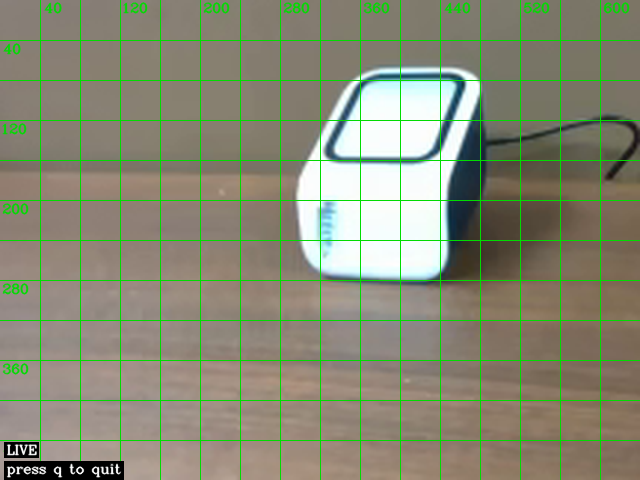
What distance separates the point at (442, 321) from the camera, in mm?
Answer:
497
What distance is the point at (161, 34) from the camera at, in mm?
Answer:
725
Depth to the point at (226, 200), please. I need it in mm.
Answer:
696
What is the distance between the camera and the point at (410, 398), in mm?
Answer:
441
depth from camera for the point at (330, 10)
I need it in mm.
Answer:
657
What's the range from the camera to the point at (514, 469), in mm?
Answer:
384
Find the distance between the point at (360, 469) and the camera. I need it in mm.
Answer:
403
